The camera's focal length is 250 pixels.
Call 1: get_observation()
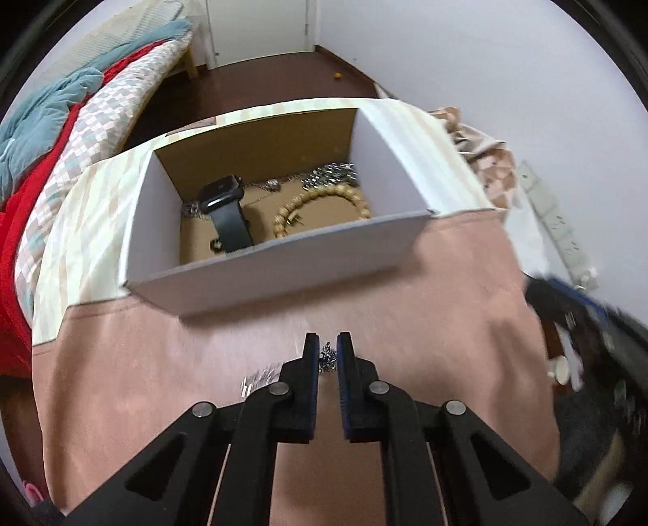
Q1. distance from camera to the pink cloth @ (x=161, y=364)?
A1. The depth at the pink cloth @ (x=161, y=364) is 0.147 m.

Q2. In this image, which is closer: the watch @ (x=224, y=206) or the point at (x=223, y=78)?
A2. Of the point at (x=223, y=78) and the watch @ (x=224, y=206), the one nearer the lens is the watch @ (x=224, y=206).

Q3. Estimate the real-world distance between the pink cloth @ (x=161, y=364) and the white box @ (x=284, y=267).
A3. The distance from the pink cloth @ (x=161, y=364) to the white box @ (x=284, y=267) is 0.122 m.

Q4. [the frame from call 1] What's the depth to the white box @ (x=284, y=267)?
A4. The camera is separated from the white box @ (x=284, y=267) by 0.136 m.

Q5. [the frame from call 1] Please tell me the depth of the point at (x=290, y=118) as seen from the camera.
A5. The distance between the lens and the point at (x=290, y=118) is 0.166 m.

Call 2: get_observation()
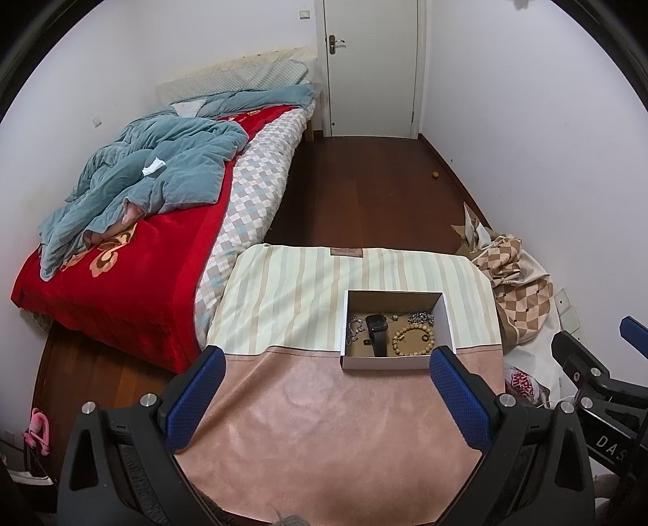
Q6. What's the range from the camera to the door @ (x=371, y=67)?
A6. Along the camera's viewing axis, the door @ (x=371, y=67) is 1.556 m out.

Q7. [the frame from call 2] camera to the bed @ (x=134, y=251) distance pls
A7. The bed @ (x=134, y=251) sits 0.536 m from the camera.

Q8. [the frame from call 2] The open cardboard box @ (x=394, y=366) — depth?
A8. Seen from the camera, the open cardboard box @ (x=394, y=366) lies at a depth of 0.374 m.

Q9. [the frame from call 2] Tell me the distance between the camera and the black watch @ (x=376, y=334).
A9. Relative to the camera, the black watch @ (x=376, y=334) sits at a depth of 0.392 m.

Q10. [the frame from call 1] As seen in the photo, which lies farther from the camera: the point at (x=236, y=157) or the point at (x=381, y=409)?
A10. Comparing the point at (x=236, y=157) with the point at (x=381, y=409), the object at greater depth is the point at (x=236, y=157).

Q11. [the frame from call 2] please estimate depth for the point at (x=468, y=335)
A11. The point at (x=468, y=335) lies at roughly 0.422 m from the camera.

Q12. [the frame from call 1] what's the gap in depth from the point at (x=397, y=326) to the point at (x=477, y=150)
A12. The point at (x=477, y=150) is farther from the camera than the point at (x=397, y=326) by 0.369 m.

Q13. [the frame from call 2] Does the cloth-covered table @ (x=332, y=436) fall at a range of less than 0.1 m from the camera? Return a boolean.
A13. False

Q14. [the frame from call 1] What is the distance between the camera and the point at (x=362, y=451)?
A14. The distance from the camera to the point at (x=362, y=451) is 0.133 m.

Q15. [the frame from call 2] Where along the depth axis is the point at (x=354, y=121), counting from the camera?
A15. Measured from the camera, the point at (x=354, y=121) is 2.017 m away.

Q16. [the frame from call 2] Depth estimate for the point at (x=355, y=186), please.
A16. Judging by eye, the point at (x=355, y=186) is 1.544 m from the camera.

